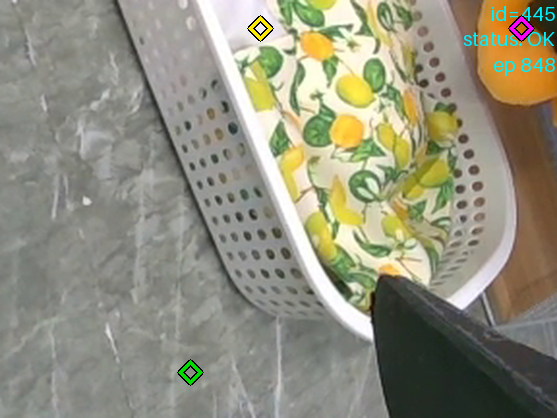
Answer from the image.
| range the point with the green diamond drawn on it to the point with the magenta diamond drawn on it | 0.29 m |
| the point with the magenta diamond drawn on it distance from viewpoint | 0.49 m |
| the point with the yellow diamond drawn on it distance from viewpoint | 0.39 m |
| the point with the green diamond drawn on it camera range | 0.42 m |
